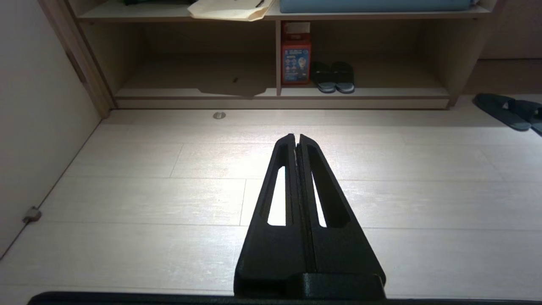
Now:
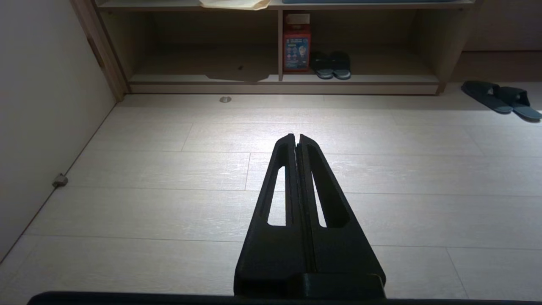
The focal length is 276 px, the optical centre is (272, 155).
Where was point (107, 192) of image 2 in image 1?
[86, 226]
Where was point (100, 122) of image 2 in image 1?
[82, 142]
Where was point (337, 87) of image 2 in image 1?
[340, 102]
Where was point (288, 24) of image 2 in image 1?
[287, 34]
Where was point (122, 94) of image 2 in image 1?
[107, 110]
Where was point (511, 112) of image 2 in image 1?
[529, 128]
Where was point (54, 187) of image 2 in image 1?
[25, 223]
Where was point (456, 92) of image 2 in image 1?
[468, 106]
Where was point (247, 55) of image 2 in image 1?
[242, 66]
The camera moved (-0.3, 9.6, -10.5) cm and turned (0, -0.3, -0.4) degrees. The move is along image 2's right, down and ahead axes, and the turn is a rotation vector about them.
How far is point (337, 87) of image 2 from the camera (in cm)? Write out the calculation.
Match in image 1: (340, 102)
Lens distortion: small
With the camera's turn undone = (340, 102) rotated by (0, 0.3, 0.4) degrees = (342, 102)
Parallax in y = 102 − 87 = 15 px
Pixels from centre = 102 − 155 = -53 px
Depth = (focal length × move down − pixels from centre × move ahead) ÷ parallax = (276 × 9.6 − (-53) × (-10.5)) ÷ 15 = (2649.6 − 556.5) ÷ 15 = 2093.1 ÷ 15 = 139.5 cm
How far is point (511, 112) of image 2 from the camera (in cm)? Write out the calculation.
Match in image 1: (529, 128)
Lens distortion: small
With the camera's turn undone = (529, 128) rotated by (0, 0.3, 0.4) degrees = (532, 130)
Parallax in x = 532 − 511 = 21 px
Pixels from centre = 532 − 272 = 260 px
Depth = (focal length × move right − pixels from centre × move ahead) ÷ parallax = (276 × (-0.3) − 260 × (-10.5)) ÷ 21 = (-82.8 − (-2730)) ÷ 21 = 2647.2 ÷ 21 = 126.1 cm
